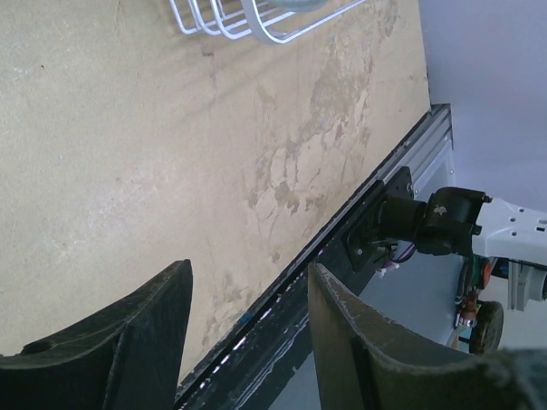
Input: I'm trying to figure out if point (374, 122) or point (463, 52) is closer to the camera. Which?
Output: Point (374, 122) is nearer the lens.
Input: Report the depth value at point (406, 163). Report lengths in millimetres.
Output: Approximately 657 millimeters.
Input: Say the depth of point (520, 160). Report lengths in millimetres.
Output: It's 721 millimeters away.
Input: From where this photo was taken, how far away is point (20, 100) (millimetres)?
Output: I'd estimate 247 millimeters.
